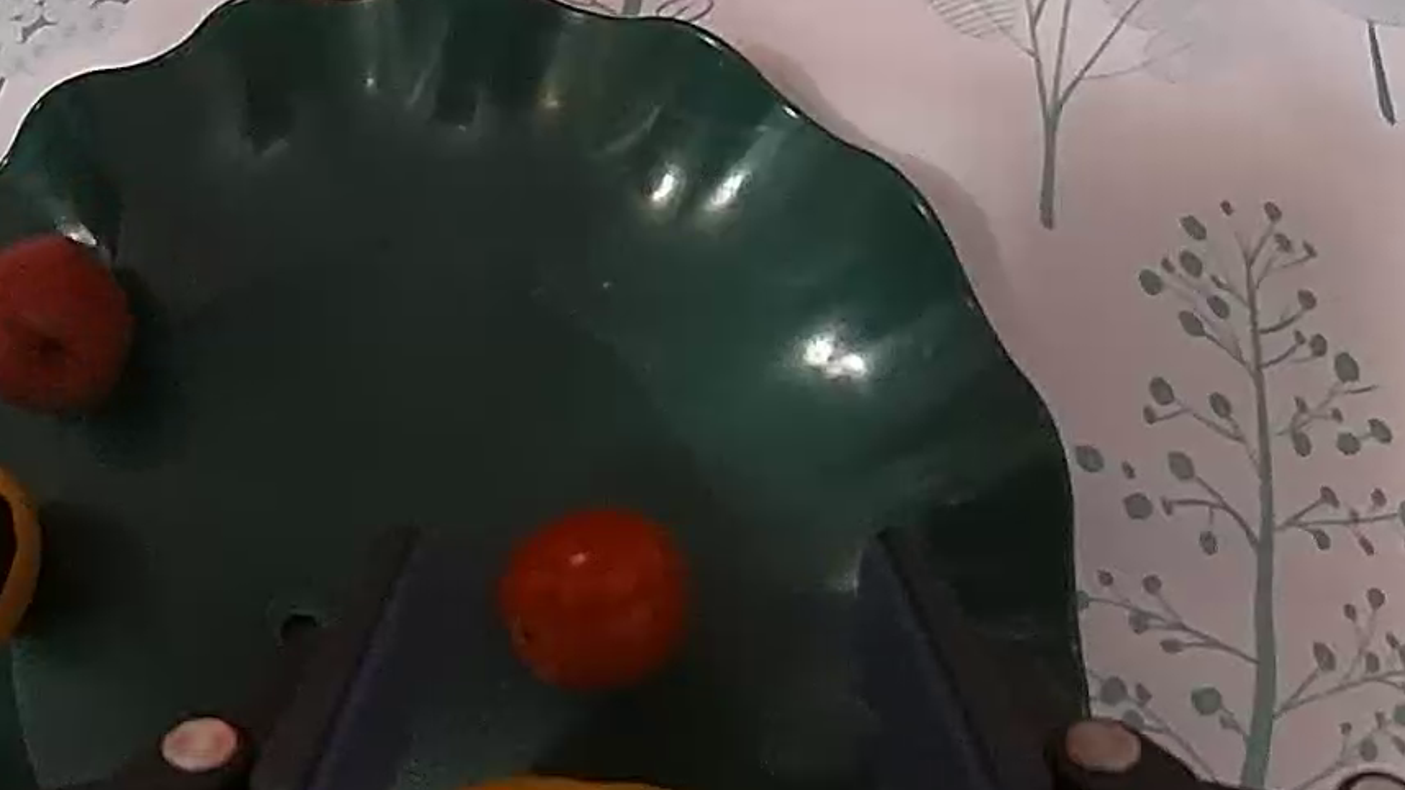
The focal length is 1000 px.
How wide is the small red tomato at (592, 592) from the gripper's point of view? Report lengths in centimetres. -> around 2.8 centimetres
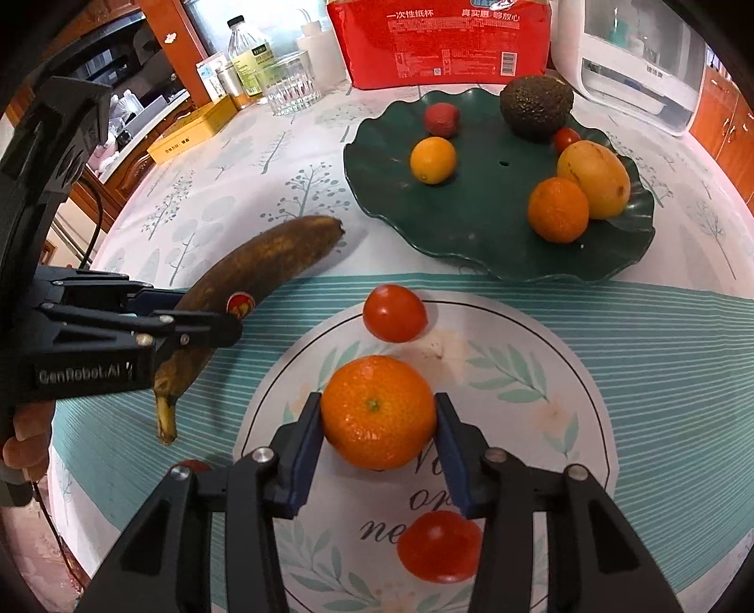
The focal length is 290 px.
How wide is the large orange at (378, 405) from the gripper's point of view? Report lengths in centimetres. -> around 4.2 centimetres
